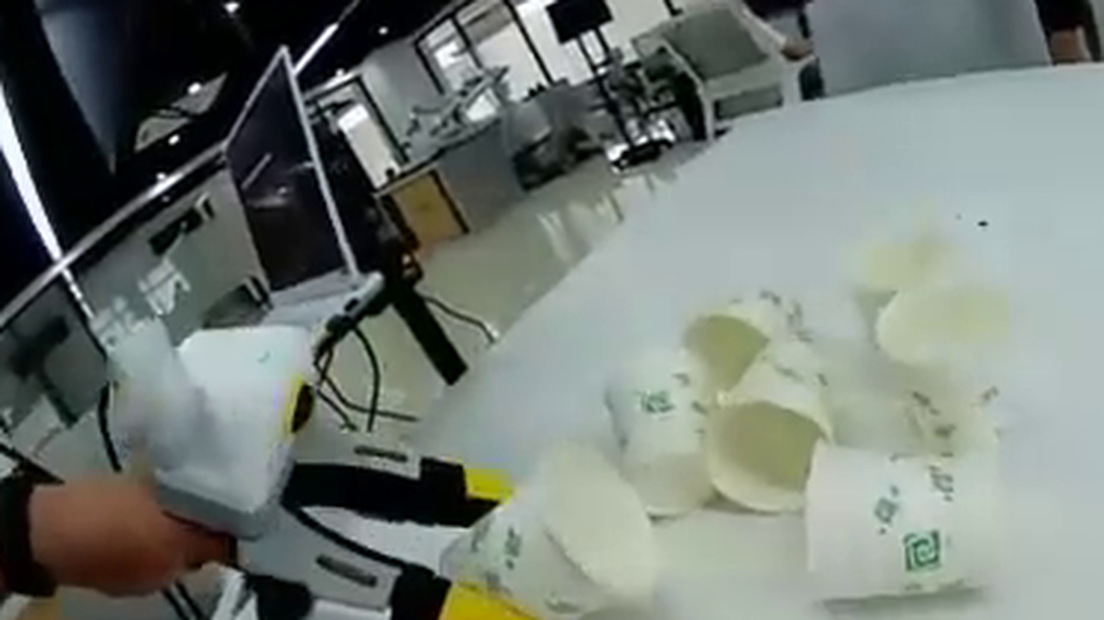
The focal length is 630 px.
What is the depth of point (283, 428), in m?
0.212
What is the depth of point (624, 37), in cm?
478.3
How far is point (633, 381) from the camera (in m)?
0.378
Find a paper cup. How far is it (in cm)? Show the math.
Pixel: (663, 390)
Edge pixels: (658, 351), (658, 514)
Size in the image = 514 - 351 = 163 px
Physical size ≈ 9.9 cm
Depth = focal length × physical size / size in the image = 630 × 9.9 / 163 = 38.3 cm
